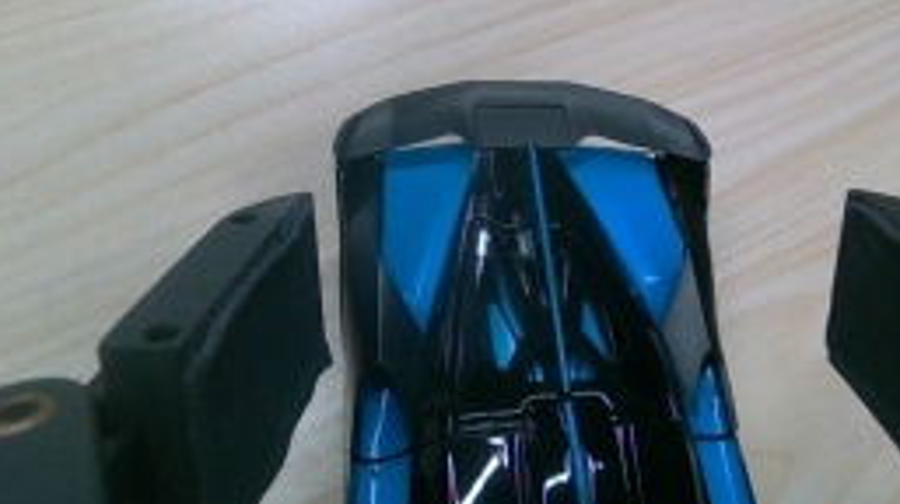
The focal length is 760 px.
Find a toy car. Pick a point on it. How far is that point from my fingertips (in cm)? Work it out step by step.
Where the fingertips would meet: pixel (565, 243), depth ≈ 11.4 cm
Toy car: pixel (548, 495), depth ≈ 10.8 cm
Ahead = object depth − fingertip depth = 10.8 − 11.4 = -0.6 cm
Right of the fingertips ≈ -0.3 cm
Down from the fingertips ≈ 3.6 cm
Total distance = √(ahead² + right² + down²) = √((-0.6)² + (-0.3)² + 3.6²) = 3.7 cm
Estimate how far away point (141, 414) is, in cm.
6.5
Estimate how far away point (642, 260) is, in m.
0.128
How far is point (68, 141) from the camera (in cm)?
15.8
